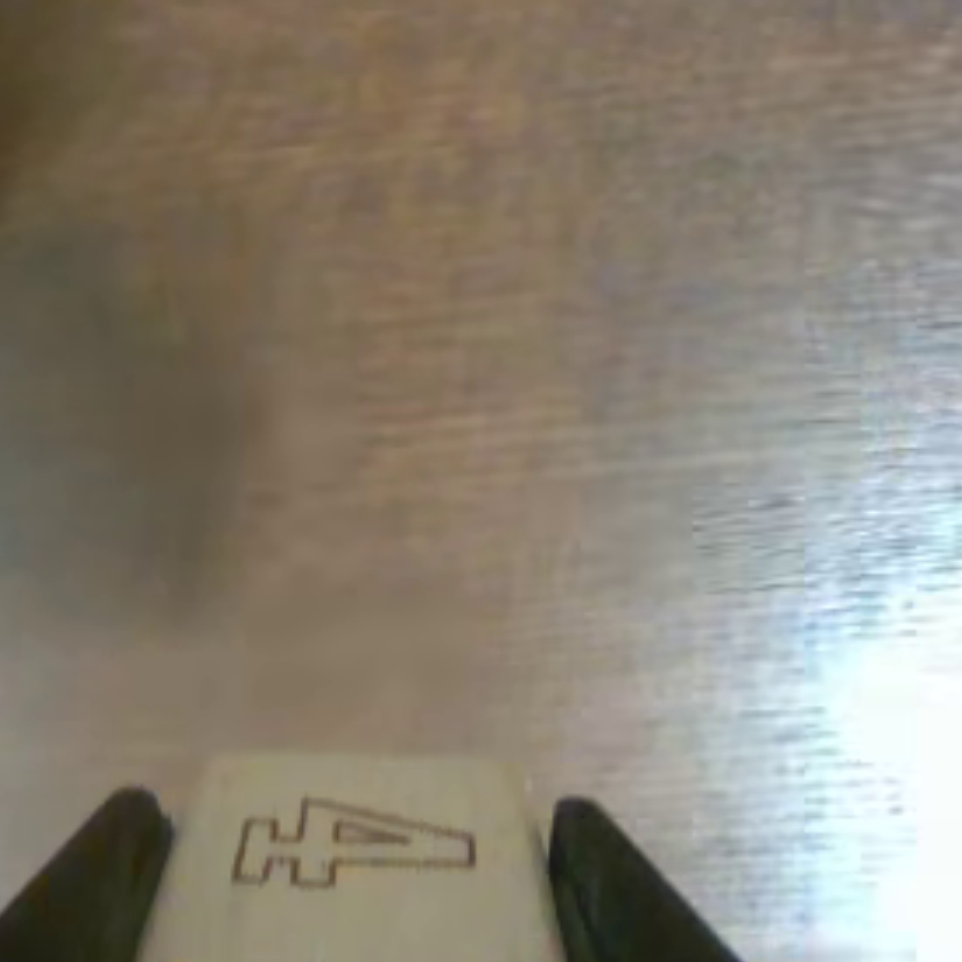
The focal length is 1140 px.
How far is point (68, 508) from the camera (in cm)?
13.7
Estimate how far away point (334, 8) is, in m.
0.119
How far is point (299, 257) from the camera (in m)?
0.127
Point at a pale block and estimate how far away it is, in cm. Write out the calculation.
Location: (351, 932)
Edge pixels: (155, 913), (550, 913)
Apparent size = 550 − 155 = 395 px
Actual size ≈ 2.6 cm
Depth = focal length × actual size ÷ apparent size = 1140 × 2.6 ÷ 395 = 7.5 cm
